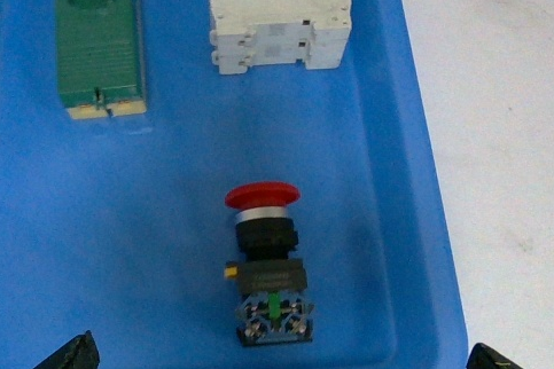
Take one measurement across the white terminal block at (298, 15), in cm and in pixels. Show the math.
True span ≈ 7.4 cm
Endpoints: (212, 18), (349, 14)
Apparent span = √((349 - 212)² + (18 - 14)²) = 137 px
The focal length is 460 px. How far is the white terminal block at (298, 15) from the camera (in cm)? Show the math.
Depth = focal length × true span / apparent span = 460 × 7.4 / 137 = 24.8 cm
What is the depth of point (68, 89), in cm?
24.0
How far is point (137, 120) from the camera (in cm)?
26.6
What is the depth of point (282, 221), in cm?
21.6
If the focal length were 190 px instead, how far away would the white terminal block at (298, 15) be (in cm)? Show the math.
Depth = focal length × true span / apparent span = 190 × 7.4 / 137 = 10.3 cm
